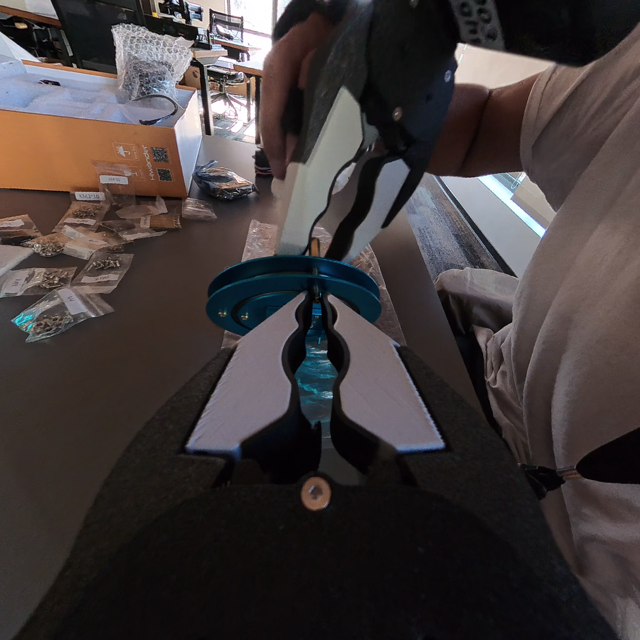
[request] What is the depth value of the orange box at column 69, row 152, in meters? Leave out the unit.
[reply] 0.33
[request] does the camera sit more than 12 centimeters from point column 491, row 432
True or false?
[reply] false
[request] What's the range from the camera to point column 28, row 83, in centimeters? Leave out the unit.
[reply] 44
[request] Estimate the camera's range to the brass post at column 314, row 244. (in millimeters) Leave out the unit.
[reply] 162
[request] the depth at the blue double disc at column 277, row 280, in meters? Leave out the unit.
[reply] 0.14
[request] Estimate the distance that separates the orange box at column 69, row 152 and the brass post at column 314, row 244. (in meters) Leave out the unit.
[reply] 0.38
